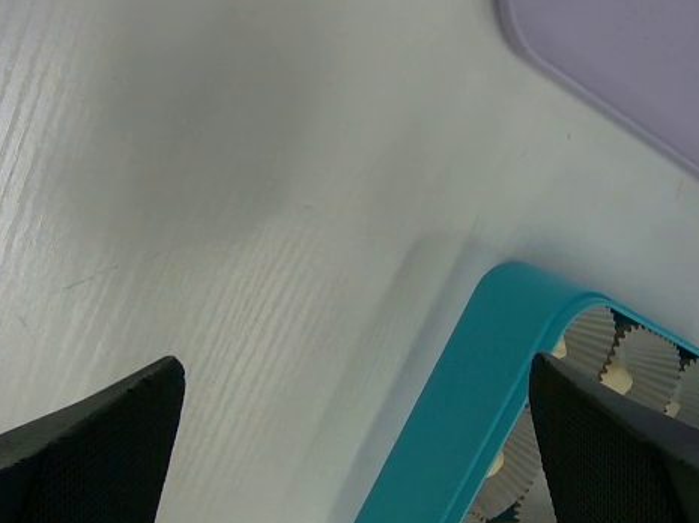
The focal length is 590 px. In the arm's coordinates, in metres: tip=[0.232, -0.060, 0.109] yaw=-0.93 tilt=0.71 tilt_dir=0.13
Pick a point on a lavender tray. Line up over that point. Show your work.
Lavender tray: at (690, 30)
Spot straight below the gripper: (256, 274)
Offset right in the image: about 0.219 m
Offset up in the image: about 0.103 m
Image right, in the arm's axes = (cos(yaw), sin(yaw)) = (cos(-0.93), sin(-0.93)) = (0.598, -0.802)
Image up, in the arm's axes = (-sin(yaw), cos(yaw)) = (0.802, 0.598)
Move = offset right * image right + offset up * image up = 0.219 * (0.598, -0.802) + 0.103 * (0.802, 0.598) = (0.214, -0.114) m
Target = tip + move = (0.232, -0.060) + (0.214, -0.114) = (0.446, -0.174) m
Distance to move = sqrt(0.214^2 + (-0.114)^2) = 0.242 m
Lined up already (within 0.02 m)? 0.242 >= 0.02, so no
